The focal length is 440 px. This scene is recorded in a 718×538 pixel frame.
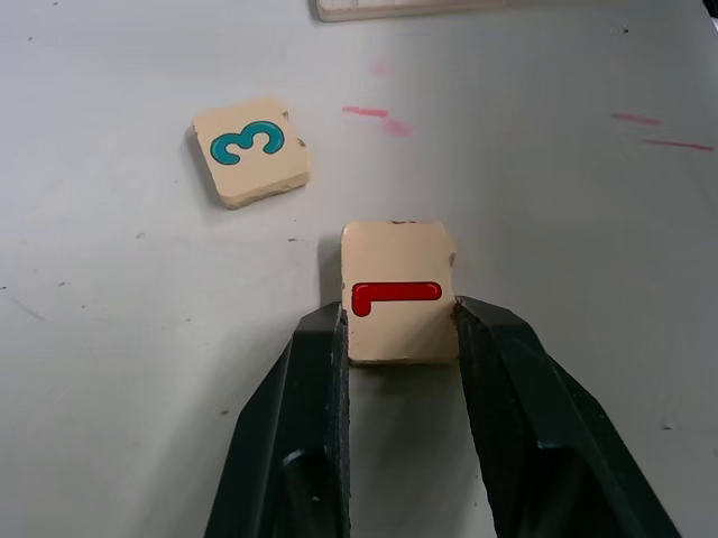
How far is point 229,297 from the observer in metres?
0.108

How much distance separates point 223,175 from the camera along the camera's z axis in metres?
0.122

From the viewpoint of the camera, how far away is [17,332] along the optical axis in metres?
0.101

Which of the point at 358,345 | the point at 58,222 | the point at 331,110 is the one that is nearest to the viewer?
the point at 358,345

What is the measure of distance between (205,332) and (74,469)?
0.037 m

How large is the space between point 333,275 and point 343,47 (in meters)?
0.094

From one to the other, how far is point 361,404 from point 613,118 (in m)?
0.126

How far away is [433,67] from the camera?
155mm

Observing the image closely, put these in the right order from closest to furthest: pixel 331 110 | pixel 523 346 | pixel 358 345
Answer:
pixel 523 346 < pixel 358 345 < pixel 331 110

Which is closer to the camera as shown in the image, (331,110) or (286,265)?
(286,265)

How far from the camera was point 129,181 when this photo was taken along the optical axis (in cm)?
12.4

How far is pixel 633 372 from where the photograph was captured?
0.336 ft

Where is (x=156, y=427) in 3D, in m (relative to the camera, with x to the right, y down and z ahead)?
(-0.043, 0.034, 0.092)

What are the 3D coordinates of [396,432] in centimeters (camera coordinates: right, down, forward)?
(0.8, 3.5, 9.4)

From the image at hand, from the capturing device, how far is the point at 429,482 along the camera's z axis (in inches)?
3.50

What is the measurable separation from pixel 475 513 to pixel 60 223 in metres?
0.123

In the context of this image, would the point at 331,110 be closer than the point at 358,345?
No

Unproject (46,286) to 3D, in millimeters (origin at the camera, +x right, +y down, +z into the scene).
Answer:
(-77, 5, 107)

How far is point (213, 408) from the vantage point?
0.309 ft

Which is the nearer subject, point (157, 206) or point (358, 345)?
point (358, 345)

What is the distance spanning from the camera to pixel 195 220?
11.8 cm

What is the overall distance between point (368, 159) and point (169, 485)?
0.319ft
